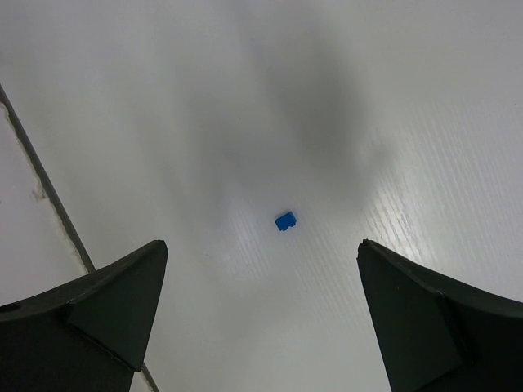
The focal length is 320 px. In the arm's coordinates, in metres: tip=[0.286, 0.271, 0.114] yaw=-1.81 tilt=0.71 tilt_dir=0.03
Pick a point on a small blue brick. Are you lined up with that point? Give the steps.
Small blue brick: at (288, 220)
Where the gripper would land, going straight down: (296, 199)
Gap right in the picture ≈ -0.007 m
Gap up in the picture ≈ -0.018 m
Picture right, in the arm's axes = (cos(yaw), sin(yaw)) = (cos(-1.81), sin(-1.81)) = (-0.237, -0.972)
Picture up, in the arm's axes = (-sin(yaw), cos(yaw)) = (0.972, -0.237)
Move = gap right * picture right + gap up * picture up = -0.007 * (-0.237, -0.972) + (-0.018) * (0.972, -0.237) = (-0.016, 0.011) m
New position = tip + move = (0.286, 0.271) + (-0.016, 0.011) = (0.270, 0.282) m
Distance to move = sqrt((-0.016)^2 + 0.011^2) = 0.019 m
Lined up (within 0.02 m)? 0.019 < 0.02, so yes
